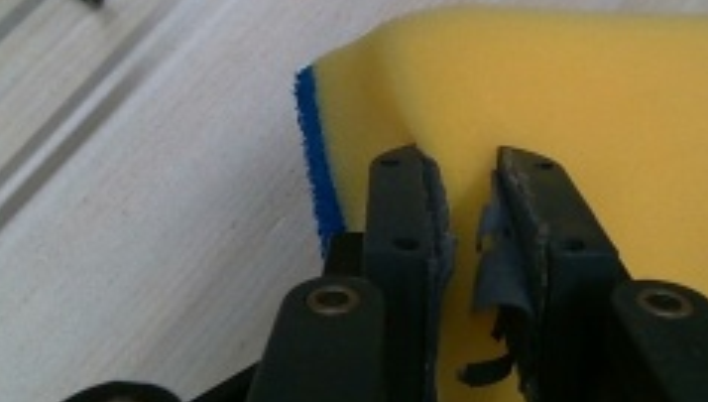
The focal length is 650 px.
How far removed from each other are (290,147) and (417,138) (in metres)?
0.07

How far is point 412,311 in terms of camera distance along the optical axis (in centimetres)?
7.6

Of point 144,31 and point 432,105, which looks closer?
point 432,105

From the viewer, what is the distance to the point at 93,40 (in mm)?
176

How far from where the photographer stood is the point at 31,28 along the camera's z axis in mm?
176

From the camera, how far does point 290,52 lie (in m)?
0.18

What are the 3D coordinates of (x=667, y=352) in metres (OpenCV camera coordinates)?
(0.031, 0.015, 0.061)

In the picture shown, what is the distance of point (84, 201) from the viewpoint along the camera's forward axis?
165mm

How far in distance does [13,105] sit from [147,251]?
0.05m

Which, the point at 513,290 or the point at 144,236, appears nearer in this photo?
the point at 513,290

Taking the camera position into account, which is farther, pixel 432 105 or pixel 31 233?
pixel 31 233

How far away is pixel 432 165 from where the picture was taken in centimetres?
10.0

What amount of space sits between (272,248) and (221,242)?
0.041 feet

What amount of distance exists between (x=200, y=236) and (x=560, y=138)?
0.09 metres

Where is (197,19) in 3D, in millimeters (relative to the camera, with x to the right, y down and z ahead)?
(-42, -50, 179)

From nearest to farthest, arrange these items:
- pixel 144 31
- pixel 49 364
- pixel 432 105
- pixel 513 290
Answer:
pixel 513 290 → pixel 432 105 → pixel 49 364 → pixel 144 31

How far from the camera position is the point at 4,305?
15.8cm

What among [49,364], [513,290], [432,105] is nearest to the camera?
[513,290]

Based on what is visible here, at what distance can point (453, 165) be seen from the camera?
103 mm

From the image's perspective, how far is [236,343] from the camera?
0.16 meters

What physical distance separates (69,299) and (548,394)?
0.12m

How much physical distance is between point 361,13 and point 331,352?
0.446 ft

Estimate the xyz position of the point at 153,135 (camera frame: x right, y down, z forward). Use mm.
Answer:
(-51, -17, 170)
